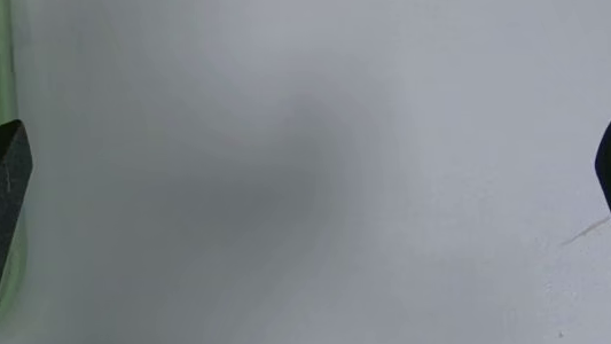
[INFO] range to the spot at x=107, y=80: 272 mm
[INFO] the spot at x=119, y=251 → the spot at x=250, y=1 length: 104 mm
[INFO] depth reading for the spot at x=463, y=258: 266 mm
